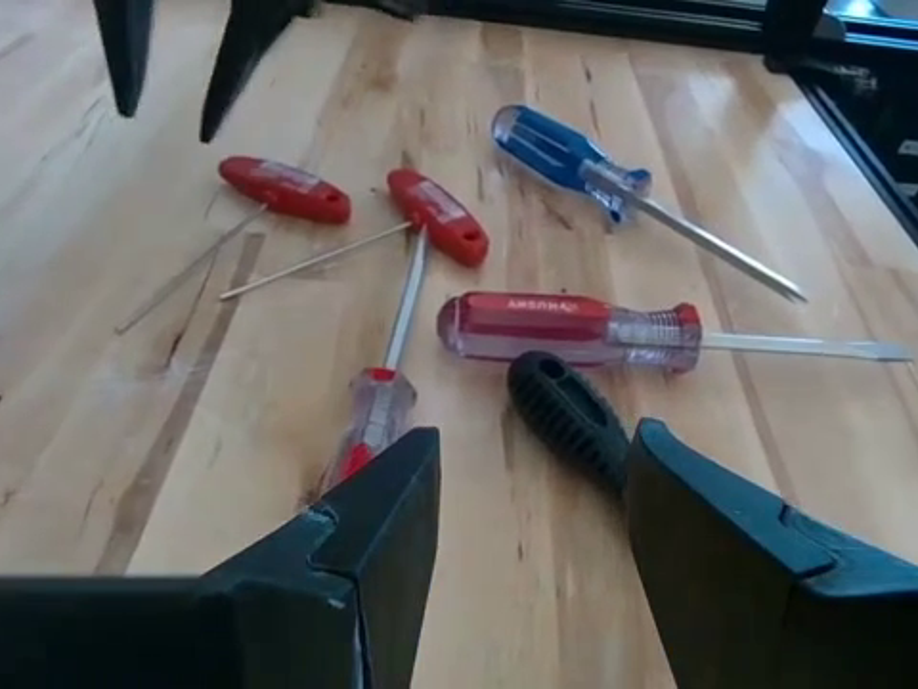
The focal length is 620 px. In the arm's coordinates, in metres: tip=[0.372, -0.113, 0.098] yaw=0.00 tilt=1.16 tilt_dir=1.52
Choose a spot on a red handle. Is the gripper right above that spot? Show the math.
Red handle: at (297, 194)
Going straight down, the gripper lands at: (475, 668)
Offset right in the picture ~ -0.094 m
Offset up in the picture ~ 0.213 m
Picture right, in the arm's axes = (cos(yaw), sin(yaw)) = (cos(0.00), sin(0.00)) = (1.000, 0.000)
Picture up, in the arm's axes = (-sin(yaw), cos(yaw)) = (0.000, 1.000)
Move = offset right * picture right + offset up * picture up = -0.094 * (1.000, 0.000) + 0.213 * (0.000, 1.000) = (-0.094, 0.213) m
New position = tip + move = (0.372, -0.113) + (-0.094, 0.213) = (0.278, 0.100) m
Distance to move = sqrt((-0.094)**2 + 0.213**2) = 0.233 m
Lined up (within 0.02 m)? 0.233 >= 0.02, so no
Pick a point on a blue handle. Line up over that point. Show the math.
Blue handle: at (547, 146)
Going straight down, the gripper lands at: (475, 668)
Offset right in the picture ~ 0.036 m
Offset up in the picture ~ 0.273 m
Picture right, in the arm's axes = (cos(yaw), sin(yaw)) = (cos(0.00), sin(0.00)) = (1.000, 0.000)
Picture up, in the arm's axes = (-sin(yaw), cos(yaw)) = (0.000, 1.000)
Move = offset right * picture right + offset up * picture up = 0.036 * (1.000, 0.000) + 0.273 * (0.000, 1.000) = (0.036, 0.273) m
New position = tip + move = (0.372, -0.113) + (0.036, 0.273) = (0.408, 0.160) m
Distance to move = sqrt(0.036**2 + 0.273**2) = 0.275 m
Lined up before the move (within 0.02 m)? 0.275 >= 0.02, so no
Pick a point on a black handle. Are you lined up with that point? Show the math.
Black handle: at (570, 418)
Going straight down, the gripper lands at: (475, 668)
Offset right in the picture ~ 0.031 m
Offset up in the picture ~ 0.077 m
Picture right, in the arm's axes = (cos(yaw), sin(yaw)) = (cos(0.00), sin(0.00)) = (1.000, 0.000)
Picture up, in the arm's axes = (-sin(yaw), cos(yaw)) = (0.000, 1.000)
Move = offset right * picture right + offset up * picture up = 0.031 * (1.000, 0.000) + 0.077 * (0.000, 1.000) = (0.031, 0.077) m
New position = tip + move = (0.372, -0.113) + (0.031, 0.077) = (0.403, -0.036) m
Distance to move = sqrt(0.031**2 + 0.077**2) = 0.083 m
Lined up (within 0.02 m)? 0.083 >= 0.02, so no
